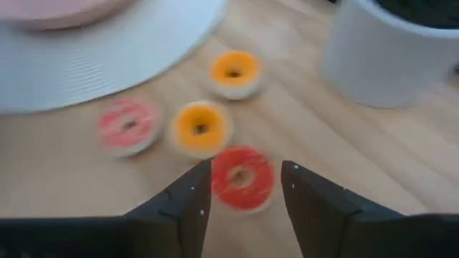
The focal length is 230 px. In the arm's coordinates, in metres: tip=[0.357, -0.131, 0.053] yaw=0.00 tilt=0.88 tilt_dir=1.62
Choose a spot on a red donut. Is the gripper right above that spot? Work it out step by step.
Red donut: pixel (242, 178)
Spot straight below the gripper: (249, 196)
Offset right in the picture ≈ -0.005 m
Offset up in the picture ≈ 0.013 m
Picture right, in the arm's axes = (cos(yaw), sin(yaw)) = (cos(0.00), sin(0.00)) = (1.000, 0.000)
Picture up, in the arm's axes = (-sin(yaw), cos(yaw)) = (0.000, 1.000)
Move = offset right * picture right + offset up * picture up = -0.005 * (1.000, 0.000) + 0.013 * (0.000, 1.000) = (-0.005, 0.013) m
Goal = tip + move = (0.357, -0.131) + (-0.005, 0.013) = (0.352, -0.118) m
Distance to move = sqrt((-0.005)^2 + 0.013^2) = 0.014 m
Lined up (within 0.02 m)? 0.014 < 0.02, so yes
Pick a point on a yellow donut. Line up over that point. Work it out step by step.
Yellow donut: pixel (200, 129)
Spot straight below the gripper: (249, 196)
Offset right in the picture ≈ -0.035 m
Offset up in the picture ≈ 0.051 m
Picture right, in the arm's axes = (cos(yaw), sin(yaw)) = (cos(0.00), sin(0.00)) = (1.000, 0.000)
Picture up, in the arm's axes = (-sin(yaw), cos(yaw)) = (0.000, 1.000)
Move = offset right * picture right + offset up * picture up = -0.035 * (1.000, 0.000) + 0.051 * (0.000, 1.000) = (-0.035, 0.051) m
Goal = tip + move = (0.357, -0.131) + (-0.035, 0.051) = (0.322, -0.080) m
Distance to move = sqrt((-0.035)^2 + 0.051^2) = 0.062 m
Lined up already (within 0.02 m)? 0.062 >= 0.02, so no
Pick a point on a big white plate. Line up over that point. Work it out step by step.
Big white plate: pixel (107, 54)
Spot straight below the gripper: (249, 196)
Offset right in the picture ≈ -0.139 m
Offset up in the picture ≈ 0.150 m
Picture right, in the arm's axes = (cos(yaw), sin(yaw)) = (cos(0.00), sin(0.00)) = (1.000, 0.000)
Picture up, in the arm's axes = (-sin(yaw), cos(yaw)) = (0.000, 1.000)
Move = offset right * picture right + offset up * picture up = -0.139 * (1.000, 0.000) + 0.150 * (0.000, 1.000) = (-0.139, 0.150) m
Goal = tip + move = (0.357, -0.131) + (-0.139, 0.150) = (0.218, 0.019) m
Distance to move = sqrt((-0.139)^2 + 0.150^2) = 0.205 m
Lined up already (within 0.02 m)? 0.205 >= 0.02, so no
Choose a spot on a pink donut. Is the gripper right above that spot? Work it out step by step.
Pink donut: pixel (128, 125)
Spot straight below the gripper: (249, 196)
Offset right in the picture ≈ -0.092 m
Offset up in the picture ≈ 0.056 m
Picture right, in the arm's axes = (cos(yaw), sin(yaw)) = (cos(0.00), sin(0.00)) = (1.000, 0.000)
Picture up, in the arm's axes = (-sin(yaw), cos(yaw)) = (0.000, 1.000)
Move = offset right * picture right + offset up * picture up = -0.092 * (1.000, 0.000) + 0.056 * (0.000, 1.000) = (-0.092, 0.056) m
Goal = tip + move = (0.357, -0.131) + (-0.092, 0.056) = (0.265, -0.075) m
Distance to move = sqrt((-0.092)^2 + 0.056^2) = 0.108 m
Lined up (within 0.02 m)? 0.108 >= 0.02, so no
